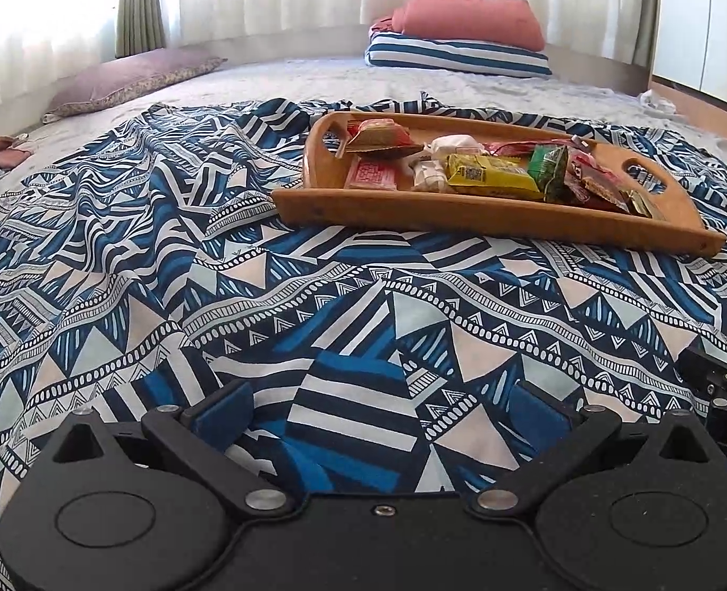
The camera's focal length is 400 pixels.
> The surface at column 388, row 434 — depth in millimeters? Return JSON.
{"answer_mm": 140}
> The surface at column 530, row 322 — depth in millimeters? Return JSON.
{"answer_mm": 187}
> I want to know how far the surface at column 125, row 8 is from the camera. Report lengths in millimeters. Return JSON.
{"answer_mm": 1083}
> How far back from the lens is the surface at column 139, row 32 in millimeters? Return JSON.
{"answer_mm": 1184}
> The surface at column 231, row 21 — depth in millimeters? Return JSON.
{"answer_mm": 1353}
